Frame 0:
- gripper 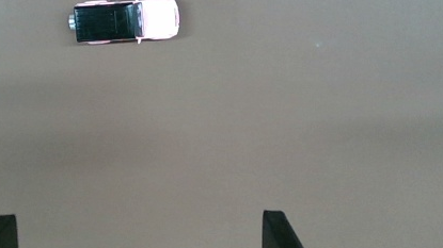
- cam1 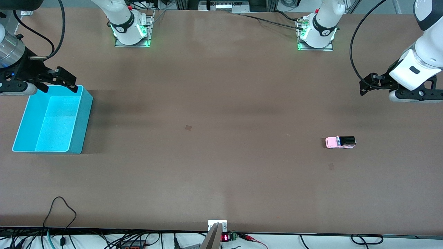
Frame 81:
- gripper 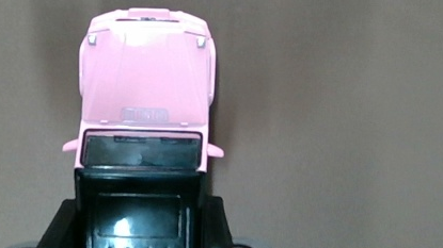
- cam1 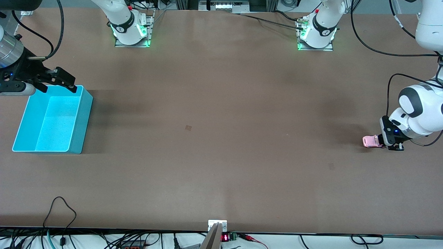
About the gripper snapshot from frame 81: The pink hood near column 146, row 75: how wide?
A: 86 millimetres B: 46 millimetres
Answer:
B
